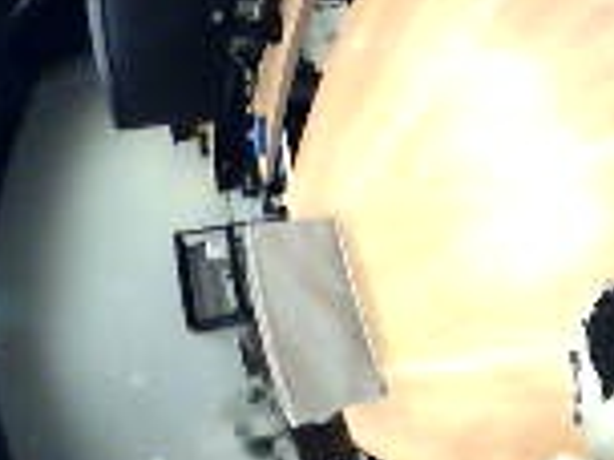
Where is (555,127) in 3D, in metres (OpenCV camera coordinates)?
(0.150, -0.074, 0.148)

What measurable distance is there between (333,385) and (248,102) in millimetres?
2951

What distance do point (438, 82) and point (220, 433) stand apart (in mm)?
2977

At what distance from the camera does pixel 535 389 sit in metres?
0.171

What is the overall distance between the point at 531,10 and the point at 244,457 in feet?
10.172

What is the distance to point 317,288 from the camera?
0.509 m

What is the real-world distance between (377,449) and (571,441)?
534mm

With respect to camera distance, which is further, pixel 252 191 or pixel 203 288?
pixel 252 191

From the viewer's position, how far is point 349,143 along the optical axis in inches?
18.96

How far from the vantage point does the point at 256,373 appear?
2.534 meters

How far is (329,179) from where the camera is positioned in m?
0.594

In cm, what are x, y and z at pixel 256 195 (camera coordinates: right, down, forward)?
(-55.8, -37.3, 349.4)

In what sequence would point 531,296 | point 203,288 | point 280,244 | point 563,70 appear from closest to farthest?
point 563,70 → point 531,296 → point 280,244 → point 203,288

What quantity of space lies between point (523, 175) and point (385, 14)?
0.978ft

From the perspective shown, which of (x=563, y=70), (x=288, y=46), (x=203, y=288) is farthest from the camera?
(x=203, y=288)

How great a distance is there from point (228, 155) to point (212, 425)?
2397mm

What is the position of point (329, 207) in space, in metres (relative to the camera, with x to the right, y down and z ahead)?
(0.042, -0.044, 0.610)

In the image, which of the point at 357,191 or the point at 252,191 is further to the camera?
the point at 252,191

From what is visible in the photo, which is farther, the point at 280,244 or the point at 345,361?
the point at 280,244

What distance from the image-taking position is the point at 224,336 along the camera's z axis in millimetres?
2788

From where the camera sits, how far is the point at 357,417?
651 millimetres

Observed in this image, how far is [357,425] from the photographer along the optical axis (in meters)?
0.663

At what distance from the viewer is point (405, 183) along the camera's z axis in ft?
1.092
